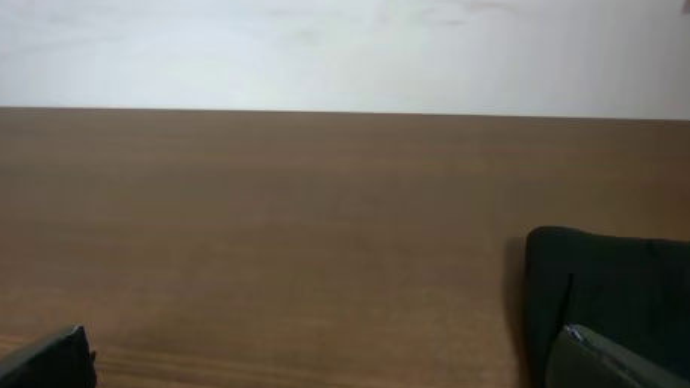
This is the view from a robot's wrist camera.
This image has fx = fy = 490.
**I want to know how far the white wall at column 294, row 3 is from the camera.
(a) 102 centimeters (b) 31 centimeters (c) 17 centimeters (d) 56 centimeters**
d

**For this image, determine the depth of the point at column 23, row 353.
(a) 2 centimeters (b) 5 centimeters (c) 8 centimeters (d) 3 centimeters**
c

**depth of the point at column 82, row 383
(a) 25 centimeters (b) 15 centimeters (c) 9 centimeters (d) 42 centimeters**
c

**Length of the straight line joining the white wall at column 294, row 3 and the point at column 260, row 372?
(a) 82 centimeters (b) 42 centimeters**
b

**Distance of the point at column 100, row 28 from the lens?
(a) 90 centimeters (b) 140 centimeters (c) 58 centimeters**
c

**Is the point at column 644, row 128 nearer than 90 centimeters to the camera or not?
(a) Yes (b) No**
a

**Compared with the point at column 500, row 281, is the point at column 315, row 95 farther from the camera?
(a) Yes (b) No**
a

